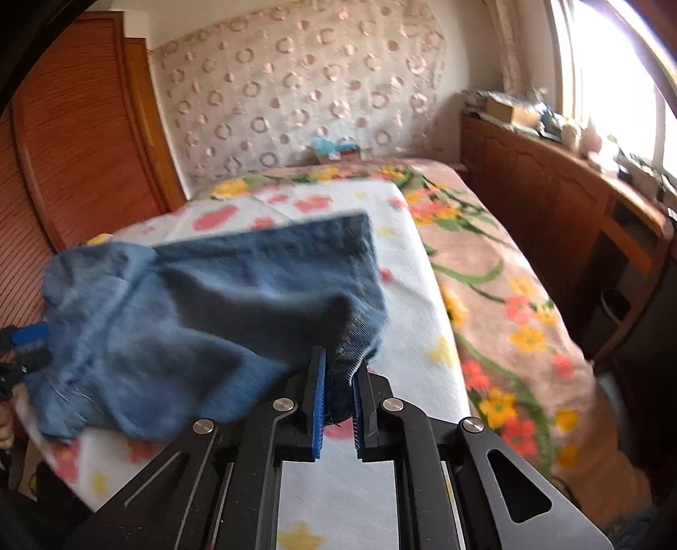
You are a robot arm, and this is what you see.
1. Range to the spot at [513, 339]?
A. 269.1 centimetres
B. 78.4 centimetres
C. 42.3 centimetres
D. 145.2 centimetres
C
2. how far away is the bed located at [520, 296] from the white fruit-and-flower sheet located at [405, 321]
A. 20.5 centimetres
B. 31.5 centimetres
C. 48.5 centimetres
C
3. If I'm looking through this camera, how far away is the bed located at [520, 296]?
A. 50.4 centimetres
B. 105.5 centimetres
A
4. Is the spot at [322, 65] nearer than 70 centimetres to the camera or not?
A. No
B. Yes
A
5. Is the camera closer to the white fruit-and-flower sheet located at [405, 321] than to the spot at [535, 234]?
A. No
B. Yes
B
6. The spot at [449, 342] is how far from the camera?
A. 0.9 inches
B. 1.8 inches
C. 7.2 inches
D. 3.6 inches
C
